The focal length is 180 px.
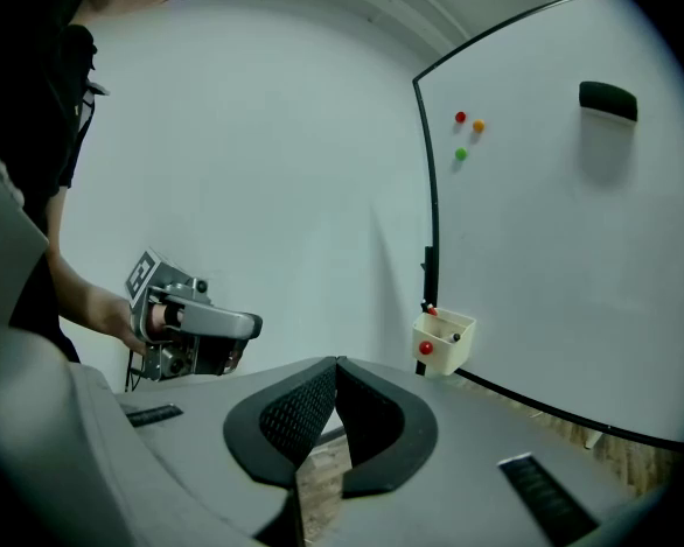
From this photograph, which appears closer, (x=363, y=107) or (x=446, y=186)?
(x=446, y=186)

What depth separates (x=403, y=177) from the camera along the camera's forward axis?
3.097ft

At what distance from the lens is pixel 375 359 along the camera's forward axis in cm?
95.1

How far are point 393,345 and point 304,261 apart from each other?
74.1 centimetres

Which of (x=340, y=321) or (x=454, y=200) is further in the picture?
(x=340, y=321)

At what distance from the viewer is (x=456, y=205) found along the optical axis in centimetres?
36.3

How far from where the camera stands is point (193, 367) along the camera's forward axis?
0.165 meters

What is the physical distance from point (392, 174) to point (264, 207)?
2.373 ft

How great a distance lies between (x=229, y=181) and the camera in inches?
21.50

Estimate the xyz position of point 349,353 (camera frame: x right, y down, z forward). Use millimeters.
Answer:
(39, 413, 863)

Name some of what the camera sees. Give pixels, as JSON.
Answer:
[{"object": "whiteboard", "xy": [550, 237]}, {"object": "black eraser", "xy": [607, 99]}, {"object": "box", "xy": [444, 338]}]

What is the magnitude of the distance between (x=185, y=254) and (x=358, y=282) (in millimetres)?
736

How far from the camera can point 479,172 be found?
0.298 m

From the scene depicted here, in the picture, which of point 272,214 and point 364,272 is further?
point 364,272

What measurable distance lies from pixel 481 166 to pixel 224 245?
2.609 ft

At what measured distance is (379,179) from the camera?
864mm

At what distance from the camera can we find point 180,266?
1.621 feet

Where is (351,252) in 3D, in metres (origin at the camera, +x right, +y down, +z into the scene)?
(0.047, -0.098, 0.817)
